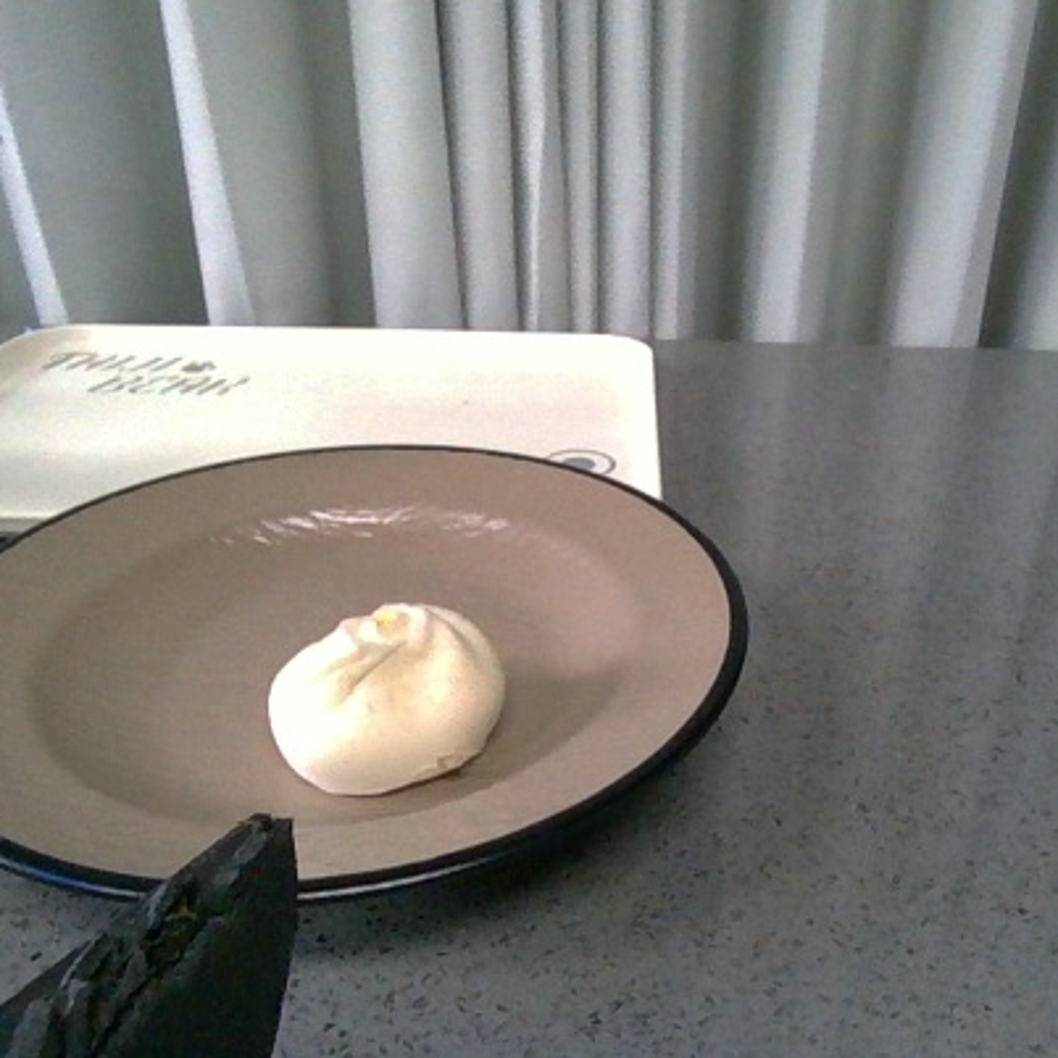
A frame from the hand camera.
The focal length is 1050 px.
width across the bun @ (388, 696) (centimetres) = 5.9
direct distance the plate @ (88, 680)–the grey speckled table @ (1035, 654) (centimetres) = 30.6
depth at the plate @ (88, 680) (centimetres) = 29.1
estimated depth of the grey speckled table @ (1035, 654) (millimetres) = 370
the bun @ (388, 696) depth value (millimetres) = 247
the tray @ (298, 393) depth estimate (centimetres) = 58.8
